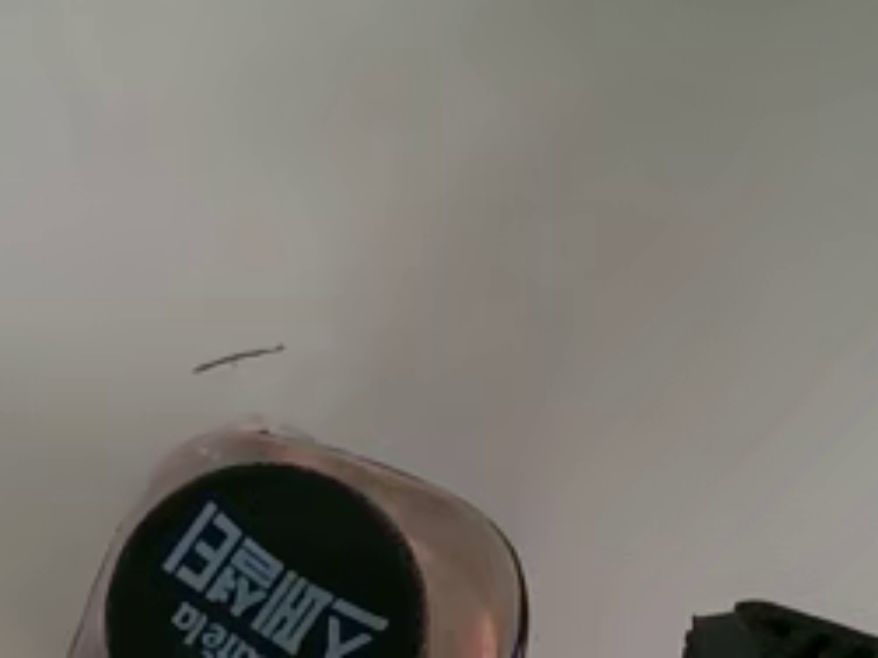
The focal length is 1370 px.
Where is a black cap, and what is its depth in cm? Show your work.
Pixel: (267, 596)
Edge pixels: (106, 621), (425, 621)
Span in the image = 425 - 106 = 319 px
Real span ≈ 3.9 cm
Depth = focal length · real span / span in the image = 1370 · 3.9 / 319 = 16.7 cm
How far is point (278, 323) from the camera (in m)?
0.345
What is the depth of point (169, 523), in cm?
16.8
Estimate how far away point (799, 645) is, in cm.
11.2
